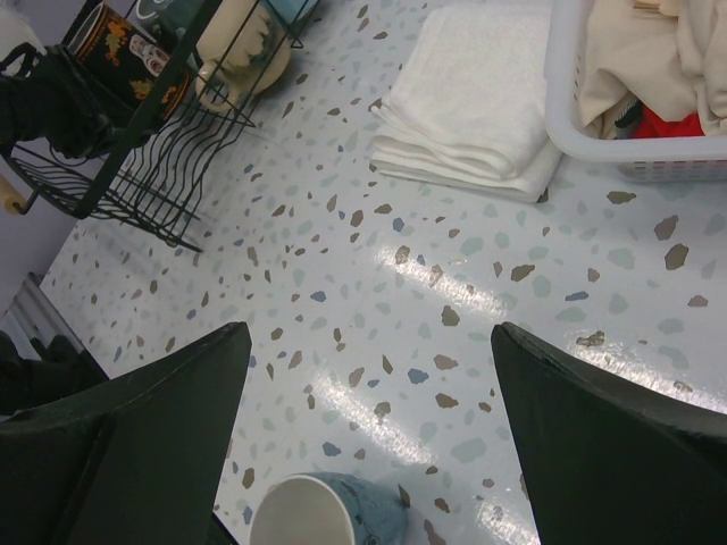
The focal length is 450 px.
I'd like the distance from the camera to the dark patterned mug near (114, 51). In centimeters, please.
47.6 cm

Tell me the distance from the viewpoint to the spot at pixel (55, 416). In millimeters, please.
74 mm

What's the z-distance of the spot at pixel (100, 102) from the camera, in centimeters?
46.9 cm

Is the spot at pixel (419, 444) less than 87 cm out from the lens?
yes

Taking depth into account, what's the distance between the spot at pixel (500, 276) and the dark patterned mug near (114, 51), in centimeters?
46.7 cm

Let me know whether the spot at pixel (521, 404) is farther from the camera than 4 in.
yes

